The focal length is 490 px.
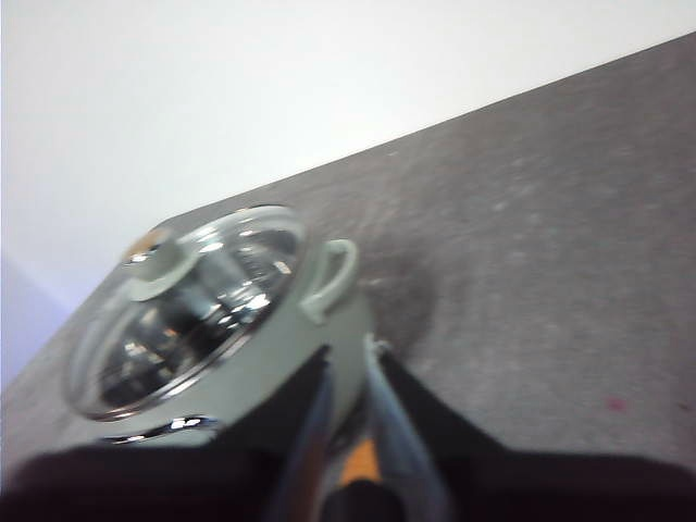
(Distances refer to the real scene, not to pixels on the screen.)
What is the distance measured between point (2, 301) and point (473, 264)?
1.12 meters

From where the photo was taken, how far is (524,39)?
25.65 inches

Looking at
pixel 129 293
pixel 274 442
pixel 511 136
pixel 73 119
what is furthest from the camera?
pixel 73 119

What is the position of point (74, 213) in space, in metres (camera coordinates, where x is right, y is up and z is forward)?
(-0.611, 0.099, 1.068)

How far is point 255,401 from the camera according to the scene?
34.1 centimetres

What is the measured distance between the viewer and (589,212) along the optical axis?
45.4 cm

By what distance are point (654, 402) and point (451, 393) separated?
0.14 metres

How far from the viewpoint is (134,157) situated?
0.95 m

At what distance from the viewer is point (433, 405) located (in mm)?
96

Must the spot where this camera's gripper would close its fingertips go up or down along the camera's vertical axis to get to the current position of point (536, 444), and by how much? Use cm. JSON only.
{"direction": "down", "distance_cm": 9.4}

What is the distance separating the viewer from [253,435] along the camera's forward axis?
0.08 metres

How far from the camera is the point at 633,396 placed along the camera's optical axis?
1.018 ft

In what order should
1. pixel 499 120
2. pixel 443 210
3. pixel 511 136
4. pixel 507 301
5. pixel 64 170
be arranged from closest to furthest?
pixel 507 301 < pixel 443 210 < pixel 511 136 < pixel 499 120 < pixel 64 170

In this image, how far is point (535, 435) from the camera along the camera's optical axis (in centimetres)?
32.3

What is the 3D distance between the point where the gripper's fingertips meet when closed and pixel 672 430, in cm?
24.8

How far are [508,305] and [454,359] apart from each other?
0.221ft

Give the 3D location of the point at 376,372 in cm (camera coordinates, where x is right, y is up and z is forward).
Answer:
(0.5, -2.6, 11.1)

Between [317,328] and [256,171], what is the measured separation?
0.61 m

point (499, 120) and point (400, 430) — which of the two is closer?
point (400, 430)

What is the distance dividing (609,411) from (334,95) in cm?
61.8

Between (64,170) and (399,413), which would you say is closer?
(399,413)

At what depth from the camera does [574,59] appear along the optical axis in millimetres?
654

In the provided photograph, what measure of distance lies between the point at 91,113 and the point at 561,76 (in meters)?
0.80

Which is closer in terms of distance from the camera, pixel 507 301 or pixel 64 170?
pixel 507 301

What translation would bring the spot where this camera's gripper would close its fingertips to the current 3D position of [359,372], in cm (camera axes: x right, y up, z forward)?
(0.2, -6.7, 26.7)

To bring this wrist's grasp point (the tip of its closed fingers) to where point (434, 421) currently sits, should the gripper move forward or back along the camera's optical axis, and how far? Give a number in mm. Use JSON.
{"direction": "back", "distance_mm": 45}

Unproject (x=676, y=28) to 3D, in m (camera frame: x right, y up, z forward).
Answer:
(0.393, 0.283, 0.599)
